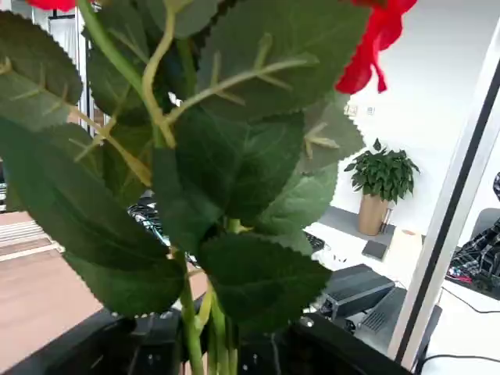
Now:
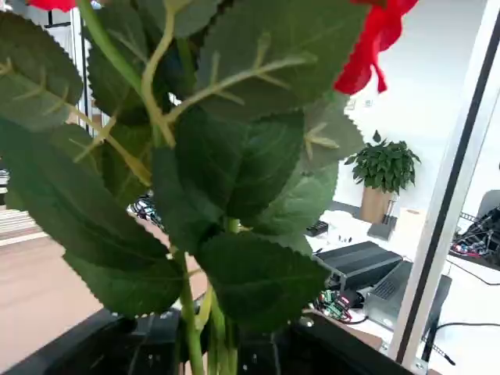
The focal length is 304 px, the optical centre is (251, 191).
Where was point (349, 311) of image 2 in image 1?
hidden
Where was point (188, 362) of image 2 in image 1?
on the gripper
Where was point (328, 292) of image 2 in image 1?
hidden
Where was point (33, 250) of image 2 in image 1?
[32, 265]
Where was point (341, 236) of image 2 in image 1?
[336, 256]
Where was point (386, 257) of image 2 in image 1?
[379, 283]
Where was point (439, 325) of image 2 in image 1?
[427, 357]
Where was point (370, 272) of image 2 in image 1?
[363, 299]
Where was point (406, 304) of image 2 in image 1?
[394, 344]
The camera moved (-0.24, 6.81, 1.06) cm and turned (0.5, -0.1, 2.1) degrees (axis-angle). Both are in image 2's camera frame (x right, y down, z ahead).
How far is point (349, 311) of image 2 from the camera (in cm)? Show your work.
In image 1: hidden, so can't triangulate
Depth by eye ≈ 66.3 cm
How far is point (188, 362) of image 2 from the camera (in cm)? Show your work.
In image 1: it moves with the camera, so can't triangulate
Depth by eye ≈ 8.4 cm
